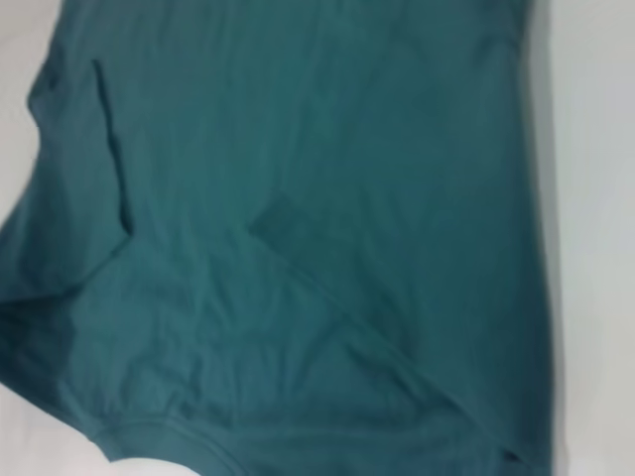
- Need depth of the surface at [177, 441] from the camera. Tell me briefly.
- I'd say 380 mm.
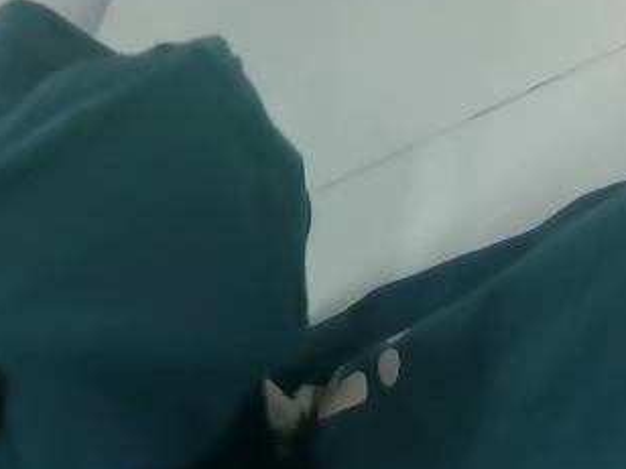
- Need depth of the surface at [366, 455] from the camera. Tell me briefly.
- I'd say 426 mm.
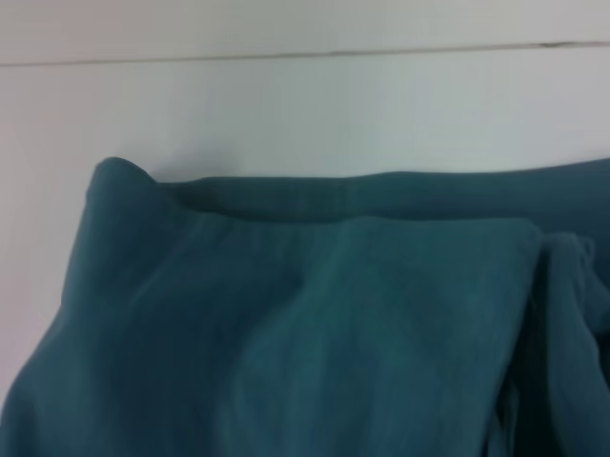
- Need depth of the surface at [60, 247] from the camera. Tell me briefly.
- I'd say 336 mm.
